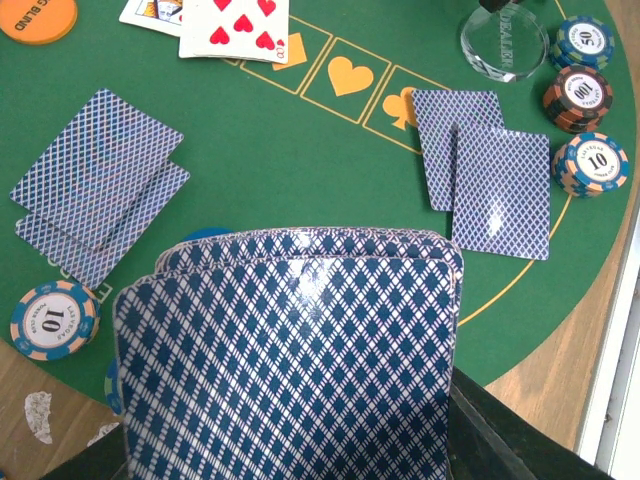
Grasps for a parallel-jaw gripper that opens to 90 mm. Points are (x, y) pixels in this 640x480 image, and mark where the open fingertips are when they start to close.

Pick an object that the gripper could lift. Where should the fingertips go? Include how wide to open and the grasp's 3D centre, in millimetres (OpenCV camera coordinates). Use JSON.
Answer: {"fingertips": [[532, 87], [617, 104]], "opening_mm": 59, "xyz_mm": [173, -100, 261]}

